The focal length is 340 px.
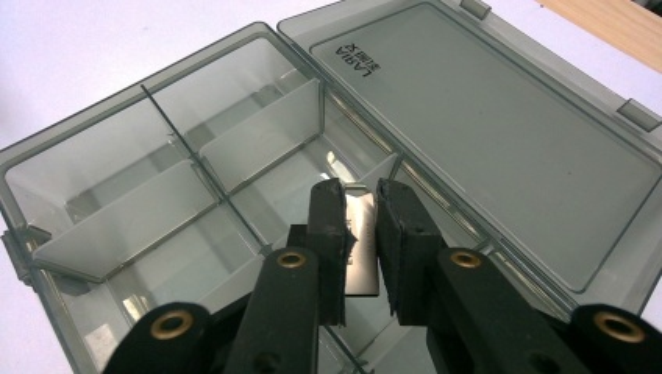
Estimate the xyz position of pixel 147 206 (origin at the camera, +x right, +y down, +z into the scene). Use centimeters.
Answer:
(-7.2, 0.8, 13.4)

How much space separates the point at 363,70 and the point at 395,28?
4.5cm

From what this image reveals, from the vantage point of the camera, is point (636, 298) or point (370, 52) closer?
point (636, 298)

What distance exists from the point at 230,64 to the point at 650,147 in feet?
0.74

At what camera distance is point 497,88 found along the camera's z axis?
0.654ft

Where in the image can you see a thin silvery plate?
(361,253)

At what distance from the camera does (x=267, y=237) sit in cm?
16.1

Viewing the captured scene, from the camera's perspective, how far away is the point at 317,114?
6.61 inches

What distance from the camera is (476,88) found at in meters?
0.20

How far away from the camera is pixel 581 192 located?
0.17 meters

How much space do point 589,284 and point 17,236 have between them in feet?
0.74

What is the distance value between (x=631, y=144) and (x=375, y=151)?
5.50 inches

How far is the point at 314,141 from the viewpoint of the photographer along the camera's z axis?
184mm

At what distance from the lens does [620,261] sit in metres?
0.15

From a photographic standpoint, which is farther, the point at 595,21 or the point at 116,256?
the point at 595,21

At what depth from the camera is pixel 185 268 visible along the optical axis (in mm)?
153

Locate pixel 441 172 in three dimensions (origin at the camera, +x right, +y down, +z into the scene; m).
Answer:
(0.056, -0.007, 0.172)

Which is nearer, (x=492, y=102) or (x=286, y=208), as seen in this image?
(x=286, y=208)
